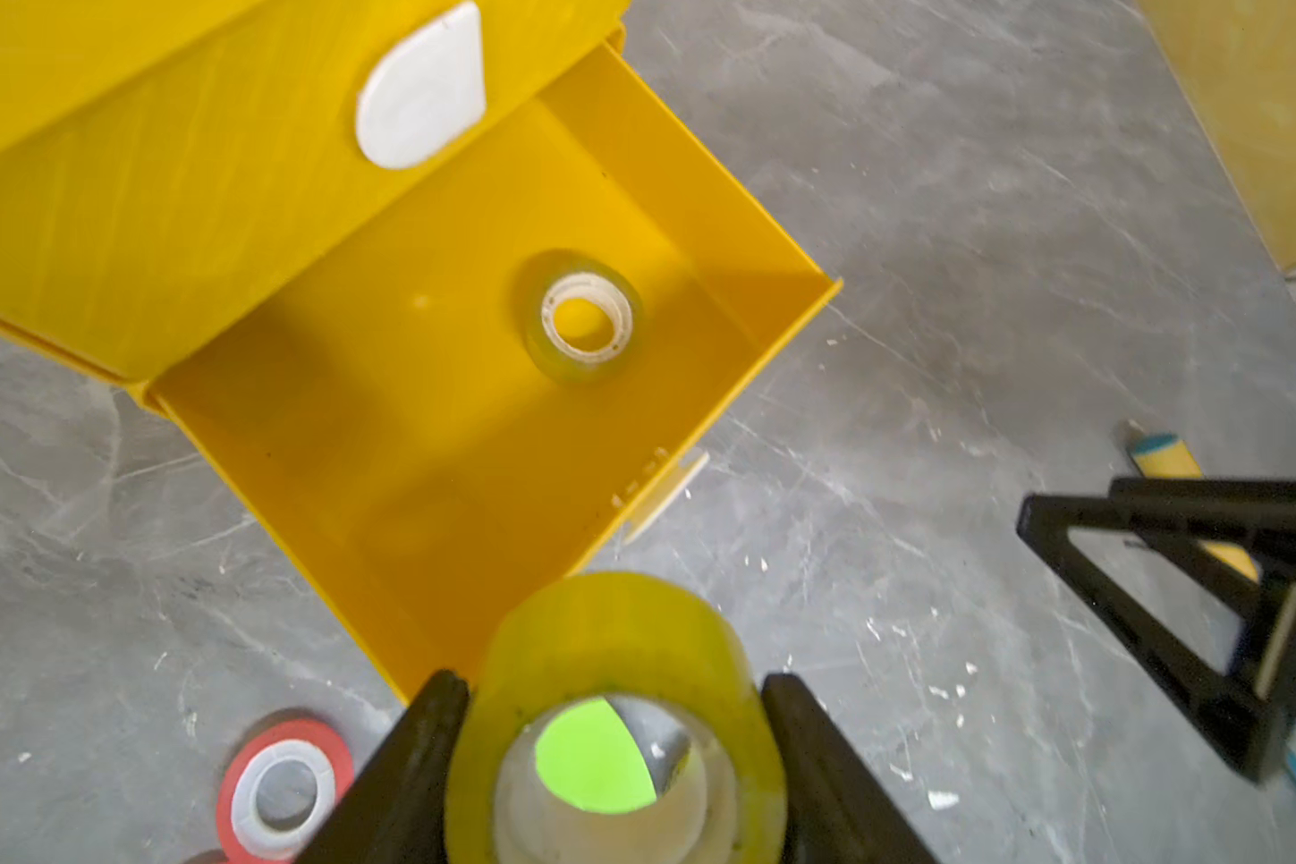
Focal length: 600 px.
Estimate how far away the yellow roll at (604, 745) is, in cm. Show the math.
True size ≈ 4.0 cm
Opposite edges: (456, 745), (775, 745)
Size in pixels = 775 − 456 = 319 px
Distance = focal length × true size / size in pixels = 600 × 4.0 / 319 = 7.5 cm
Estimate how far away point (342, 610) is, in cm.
16.1
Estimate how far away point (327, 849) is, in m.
0.06
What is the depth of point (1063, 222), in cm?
42.5
